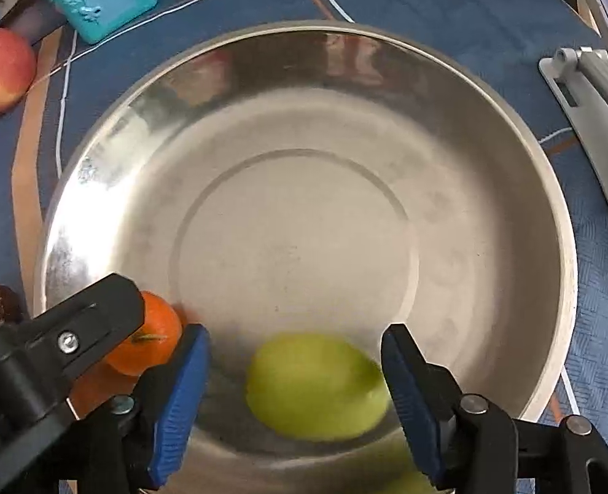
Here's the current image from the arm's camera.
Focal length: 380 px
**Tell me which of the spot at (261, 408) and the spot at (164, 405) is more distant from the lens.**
The spot at (261, 408).

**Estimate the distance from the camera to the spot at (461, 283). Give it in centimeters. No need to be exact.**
15 cm.

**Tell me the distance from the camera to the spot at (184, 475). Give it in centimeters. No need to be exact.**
12 cm.

